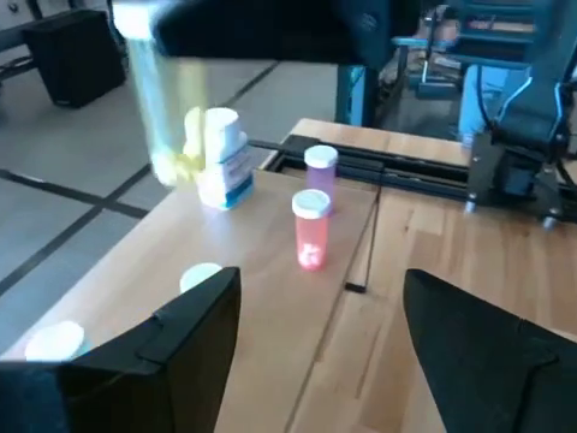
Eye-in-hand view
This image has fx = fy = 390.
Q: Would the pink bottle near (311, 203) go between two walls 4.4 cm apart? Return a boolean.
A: true
